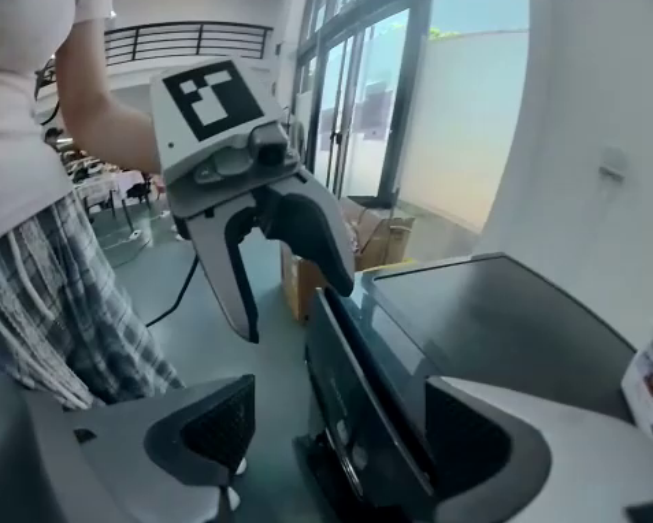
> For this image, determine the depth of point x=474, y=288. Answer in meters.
It's roughly 0.26 m from the lens.
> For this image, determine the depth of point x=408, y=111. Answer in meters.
It's roughly 1.41 m from the lens.
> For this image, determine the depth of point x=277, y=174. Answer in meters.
It's roughly 0.16 m from the lens.
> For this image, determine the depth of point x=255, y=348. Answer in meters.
It's roughly 1.08 m from the lens.
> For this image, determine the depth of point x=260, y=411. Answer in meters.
It's roughly 0.78 m from the lens.
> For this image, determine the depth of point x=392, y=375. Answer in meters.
It's roughly 0.14 m from the lens.
